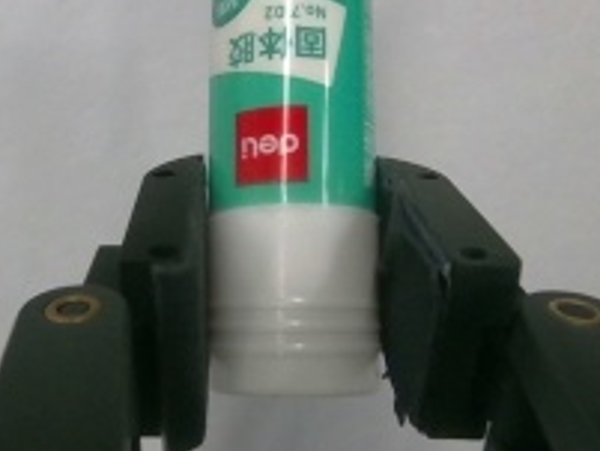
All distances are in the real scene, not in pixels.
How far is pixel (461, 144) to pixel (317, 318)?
3.8 in

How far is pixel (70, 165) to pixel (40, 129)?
0.5 in

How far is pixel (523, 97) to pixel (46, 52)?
4.7 in

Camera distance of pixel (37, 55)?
6.4 in

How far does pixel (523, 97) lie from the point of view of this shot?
6.6 in

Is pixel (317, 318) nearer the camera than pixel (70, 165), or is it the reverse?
pixel (317, 318)

